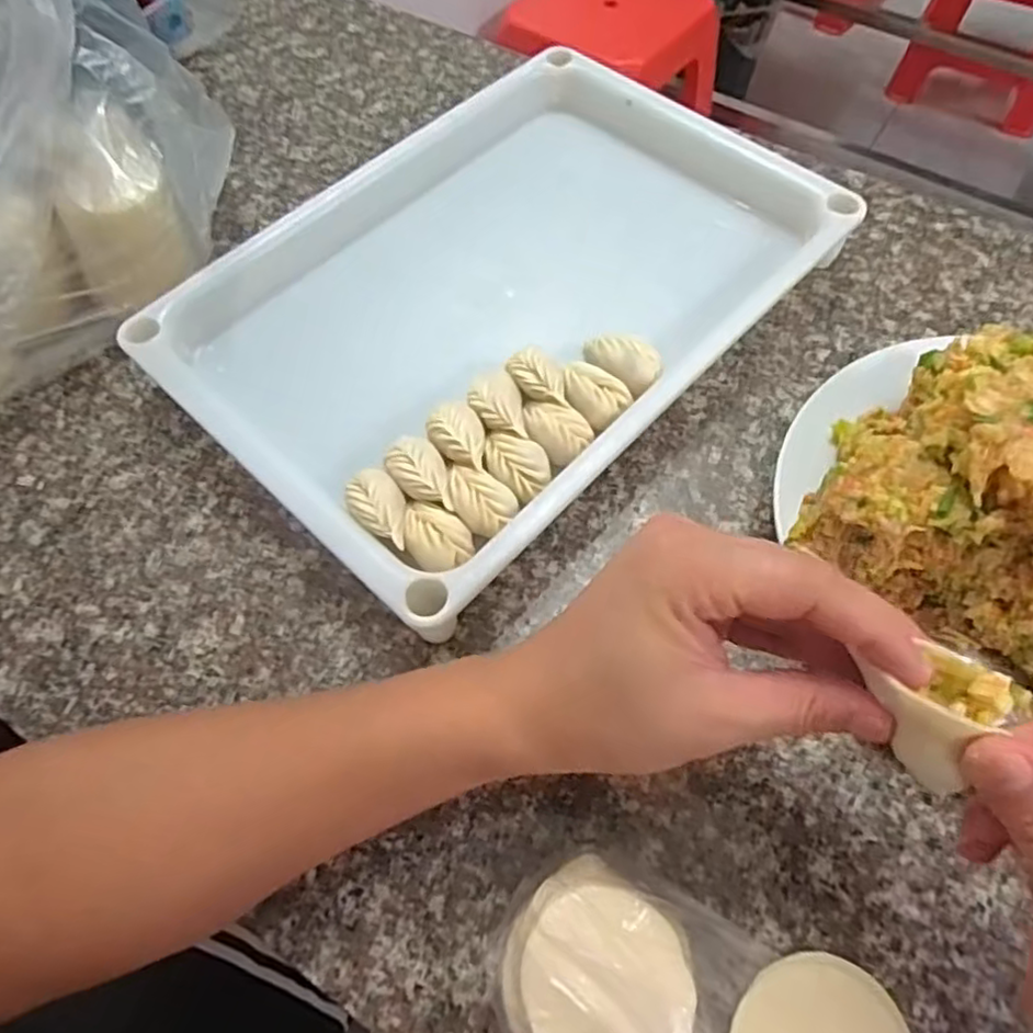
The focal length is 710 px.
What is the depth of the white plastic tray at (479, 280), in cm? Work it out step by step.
Endpoints: (300, 521), (711, 120)
Real size ≈ 35.1 cm
Size in pixels = sqrt((711 - 300)^2 + (521 - 120)^2) = 574 px
Depth = focal length * real size / size in pixels = 710 * 35.1 / 574 = 43.4 cm
